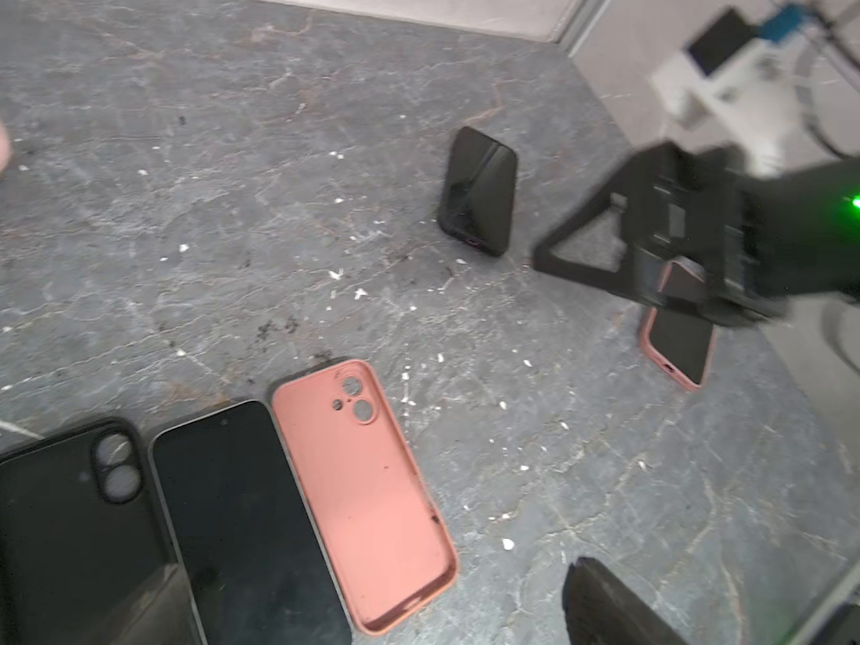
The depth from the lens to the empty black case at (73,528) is 22.3 cm.
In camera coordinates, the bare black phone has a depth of 24.4 cm.
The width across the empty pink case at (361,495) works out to 7.6 cm.
